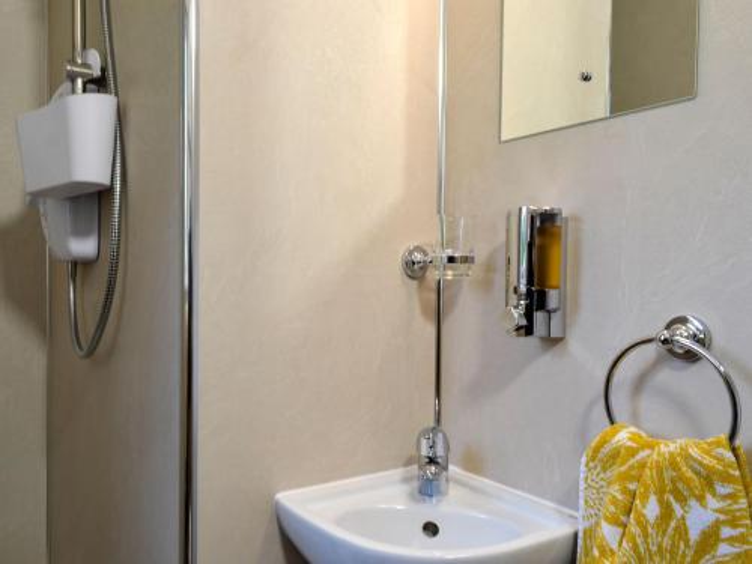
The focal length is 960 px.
How much distance separates the camera from the chrome towel ring @ 688,351?
[A] 1.3 m [B] 0.6 m
A

How much distance separates the camera from the chrome faucet @ 433,462?
[A] 1.1 m [B] 2.2 m [C] 3.1 m [D] 1.5 m
D

How much distance separates the camera from the wall-mounted soap dispenser @ 536,271?
[A] 2.5 m [B] 1.4 m
B

How much distance separates the camera from the point at 6,399?
[A] 2.0 m [B] 1.1 m
A

